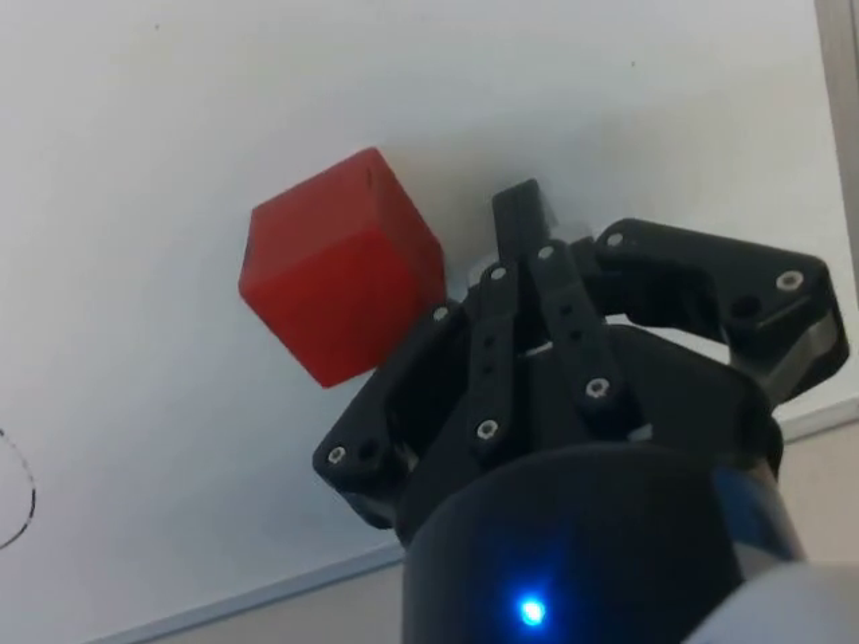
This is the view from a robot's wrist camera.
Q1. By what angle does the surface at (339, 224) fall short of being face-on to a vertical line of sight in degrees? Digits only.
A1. 89

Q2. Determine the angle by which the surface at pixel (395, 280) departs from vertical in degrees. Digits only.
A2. 87

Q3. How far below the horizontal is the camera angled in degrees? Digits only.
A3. 49

